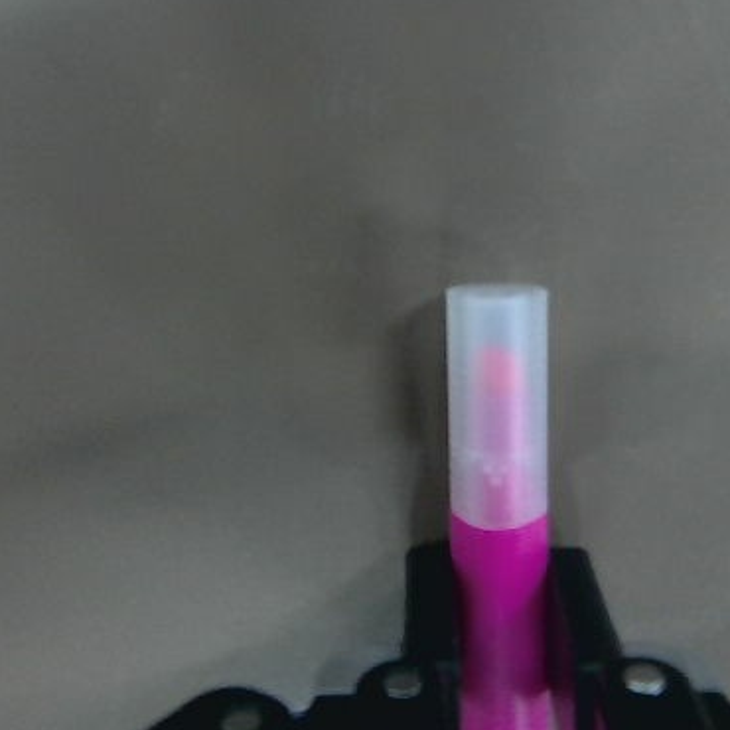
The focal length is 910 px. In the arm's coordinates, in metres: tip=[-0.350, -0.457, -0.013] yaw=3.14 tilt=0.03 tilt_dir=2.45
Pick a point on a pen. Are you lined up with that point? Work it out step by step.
Pen: at (496, 322)
Where the gripper would land: (496, 604)
Offset right in the picture ≈ -0.001 m
Offset up in the picture ≈ 0.054 m
Picture right, in the arm's axes = (cos(yaw), sin(yaw)) = (cos(3.14), sin(3.14)) = (-1.000, 0.002)
Picture up, in the arm's axes = (-sin(yaw), cos(yaw)) = (-0.002, -1.000)
Move = offset right * picture right + offset up * picture up = -0.001 * (-1.000, 0.002) + 0.054 * (-0.002, -1.000) = (0.001, -0.054) m
New position = tip + move = (-0.350, -0.457) + (0.001, -0.054) = (-0.349, -0.511) m
Distance to move = sqrt(0.001^2 + (-0.054)^2) = 0.054 m
Lined up (within 0.02 m)? 0.054 >= 0.02, so no
